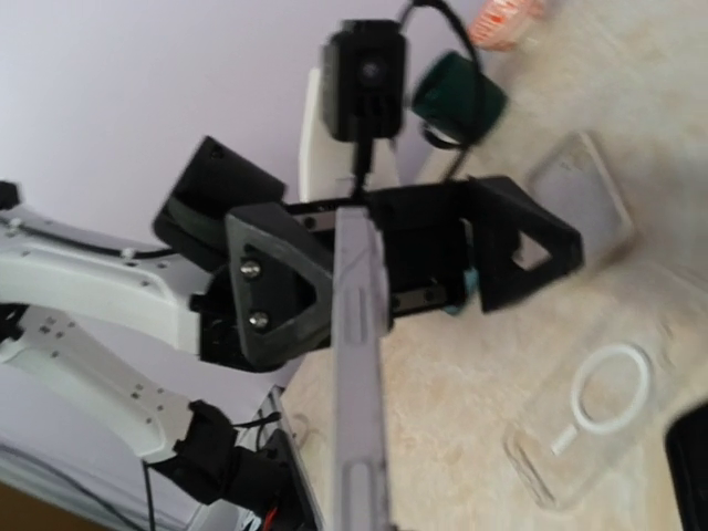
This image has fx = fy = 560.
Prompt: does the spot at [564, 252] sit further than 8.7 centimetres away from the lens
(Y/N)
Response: Y

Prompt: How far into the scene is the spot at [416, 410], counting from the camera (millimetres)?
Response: 474 millimetres

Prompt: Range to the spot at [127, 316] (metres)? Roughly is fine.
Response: 0.38 metres

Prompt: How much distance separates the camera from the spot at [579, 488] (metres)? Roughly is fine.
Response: 0.29 metres

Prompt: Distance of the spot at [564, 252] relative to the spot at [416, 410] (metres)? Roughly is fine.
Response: 0.29 metres

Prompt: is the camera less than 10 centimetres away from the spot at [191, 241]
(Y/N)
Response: N

